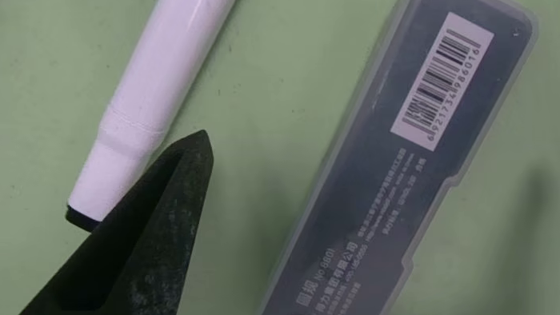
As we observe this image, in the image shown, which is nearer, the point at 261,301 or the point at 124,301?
the point at 124,301

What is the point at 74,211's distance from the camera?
0.15 metres

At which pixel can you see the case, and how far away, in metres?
(337,239), 0.146 metres

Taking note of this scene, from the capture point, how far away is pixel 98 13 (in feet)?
0.51

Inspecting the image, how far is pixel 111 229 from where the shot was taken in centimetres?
9.4

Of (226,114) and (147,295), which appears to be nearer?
(147,295)

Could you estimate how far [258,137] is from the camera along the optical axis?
157mm

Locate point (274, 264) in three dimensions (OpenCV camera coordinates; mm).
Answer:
(-1, 34, 167)

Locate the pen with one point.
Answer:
[177,30]

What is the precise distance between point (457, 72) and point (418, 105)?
0.51 inches

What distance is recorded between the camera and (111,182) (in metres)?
0.15

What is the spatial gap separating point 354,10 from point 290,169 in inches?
1.98

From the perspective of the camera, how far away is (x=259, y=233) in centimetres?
16.6

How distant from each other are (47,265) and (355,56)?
120 millimetres

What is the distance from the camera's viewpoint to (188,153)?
0.12 meters

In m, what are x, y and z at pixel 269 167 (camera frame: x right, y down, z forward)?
(-0.003, 0.003, 0.159)

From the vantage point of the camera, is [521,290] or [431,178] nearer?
[431,178]

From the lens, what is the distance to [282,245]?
0.16 m

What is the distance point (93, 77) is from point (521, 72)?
0.405 ft
